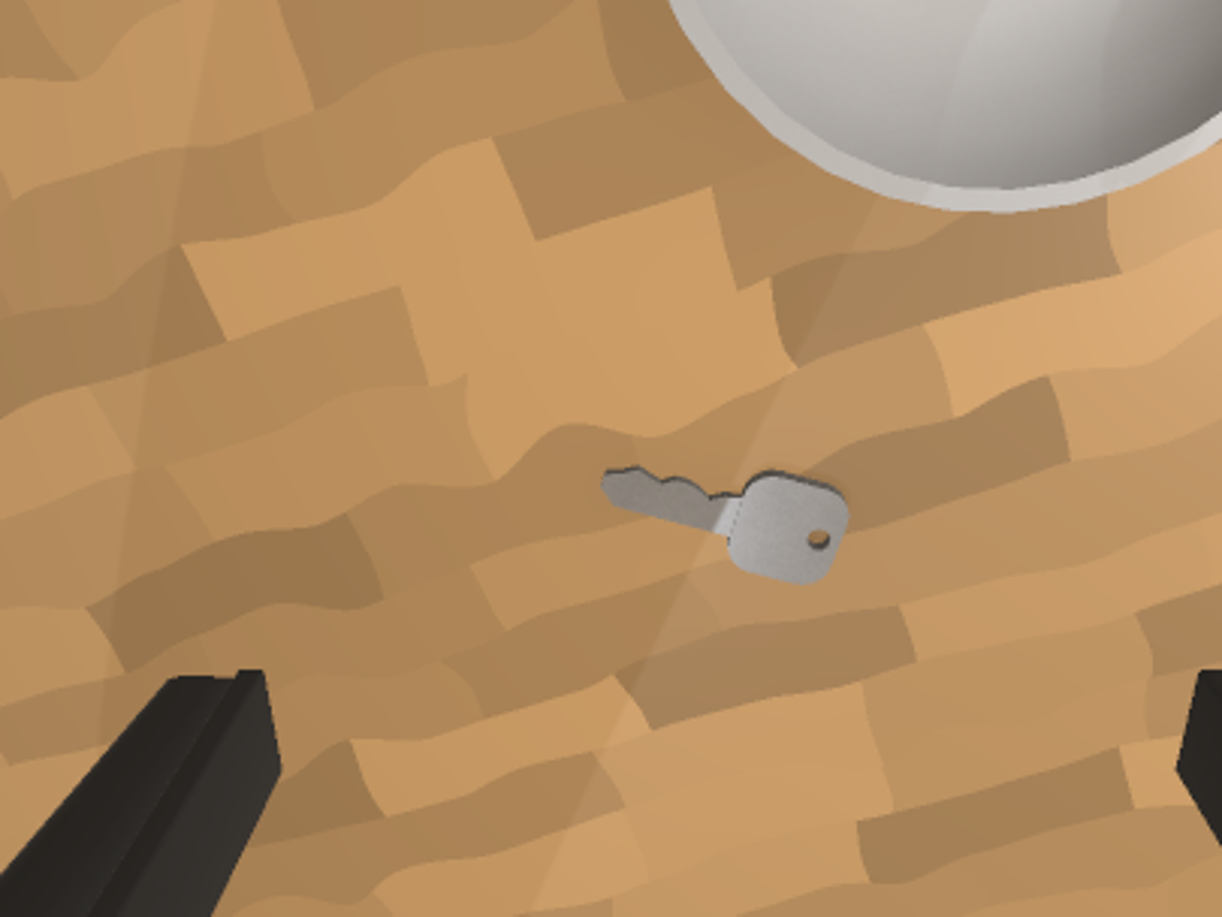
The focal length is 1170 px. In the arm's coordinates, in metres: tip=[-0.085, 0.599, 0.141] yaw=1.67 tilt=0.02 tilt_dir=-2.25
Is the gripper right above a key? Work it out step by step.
Key: at (749, 517)
Spot straight below the gripper: (715, 354)
Error right in the image ≈ 0.006 m
Error up in the image ≈ -0.028 m
Image right, in the arm's axes = (cos(yaw), sin(yaw)) = (cos(1.67), sin(1.67)) = (-0.099, 0.995)
Image up, in the arm's axes = (-sin(yaw), cos(yaw)) = (-0.995, -0.099)
Move = error right · image right + error up · image up = 0.006 · (-0.099, 0.995) + (-0.028) · (-0.995, -0.099) = (0.027, 0.009) m
Goal = tip + move = (-0.085, 0.599) + (0.027, 0.009) = (-0.058, 0.608) m
Distance to move = √(0.027² + 0.009²) = 0.028 m
Lined up (within 0.02 m)? 0.028 ≥ 0.02, so no
